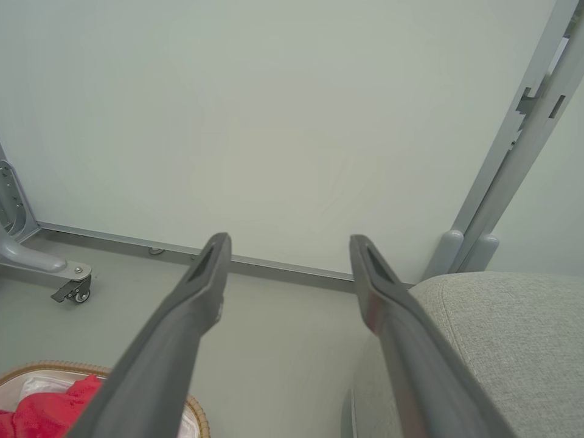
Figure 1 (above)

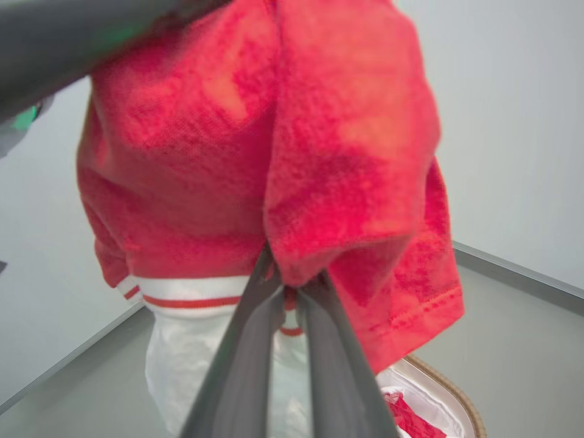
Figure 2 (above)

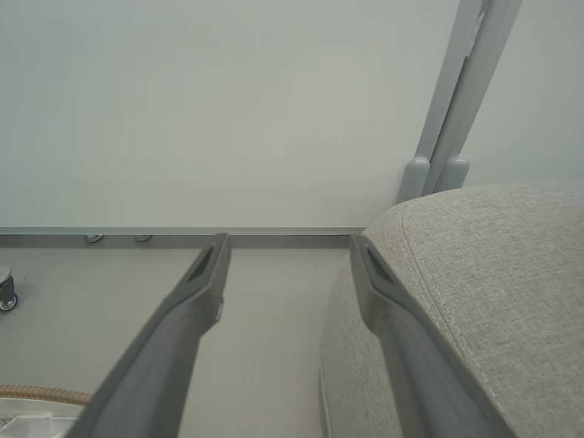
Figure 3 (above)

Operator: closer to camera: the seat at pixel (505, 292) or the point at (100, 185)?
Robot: The seat at pixel (505, 292).
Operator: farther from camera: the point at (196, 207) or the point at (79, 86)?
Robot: The point at (196, 207).
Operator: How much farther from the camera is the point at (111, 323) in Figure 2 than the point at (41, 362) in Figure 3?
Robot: 4.7 inches.
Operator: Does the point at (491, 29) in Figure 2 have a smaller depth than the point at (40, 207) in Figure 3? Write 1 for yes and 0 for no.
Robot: 1
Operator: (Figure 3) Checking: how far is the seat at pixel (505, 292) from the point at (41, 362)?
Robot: Roughly 24.4 inches.
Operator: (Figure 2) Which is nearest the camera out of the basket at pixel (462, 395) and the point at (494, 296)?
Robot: The basket at pixel (462, 395).
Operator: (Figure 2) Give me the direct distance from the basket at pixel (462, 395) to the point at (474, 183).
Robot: Roughly 14.3 inches.
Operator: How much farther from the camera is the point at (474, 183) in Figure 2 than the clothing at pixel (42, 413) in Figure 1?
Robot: 9.0 inches.
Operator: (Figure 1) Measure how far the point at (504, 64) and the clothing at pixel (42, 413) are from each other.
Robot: Roughly 29.9 inches.
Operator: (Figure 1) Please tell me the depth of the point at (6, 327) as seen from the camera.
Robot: Roughly 21.6 inches.
